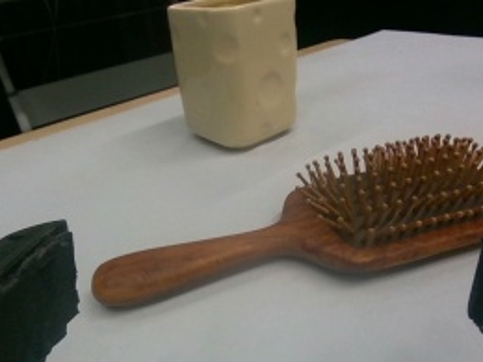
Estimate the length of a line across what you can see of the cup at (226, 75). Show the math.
Actual span ≈ 10.1 cm
Endpoints: (177, 75), (296, 75)
Apparent span = 296 − 177 = 119 px
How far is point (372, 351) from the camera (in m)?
0.172
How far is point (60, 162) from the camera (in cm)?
36.9
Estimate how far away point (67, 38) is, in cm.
156.1
